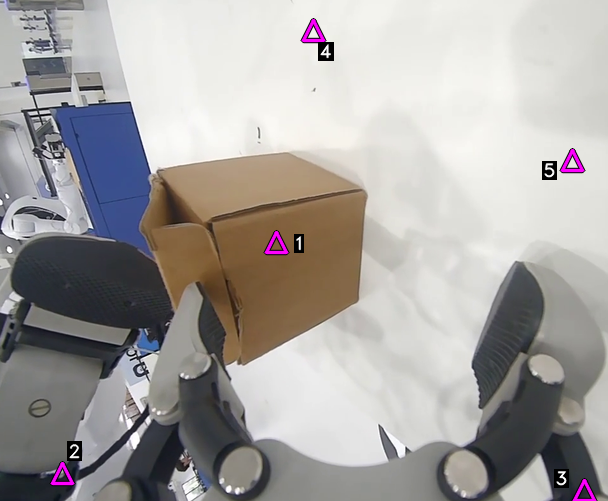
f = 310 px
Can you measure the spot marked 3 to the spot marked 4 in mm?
209 mm
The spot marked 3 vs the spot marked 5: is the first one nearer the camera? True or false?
true
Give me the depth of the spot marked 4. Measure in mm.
163 mm
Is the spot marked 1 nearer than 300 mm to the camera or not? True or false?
true
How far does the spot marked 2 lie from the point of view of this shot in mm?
146 mm
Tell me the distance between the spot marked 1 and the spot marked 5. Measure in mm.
110 mm
